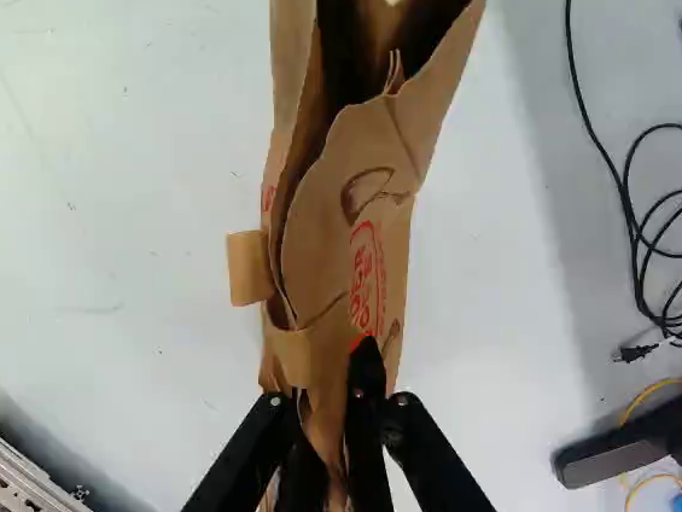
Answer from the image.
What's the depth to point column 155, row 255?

Approx. 367 millimetres.

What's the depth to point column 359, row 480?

Approx. 88 millimetres.

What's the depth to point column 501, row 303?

Approx. 437 millimetres.

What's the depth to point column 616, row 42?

Approx. 407 millimetres.

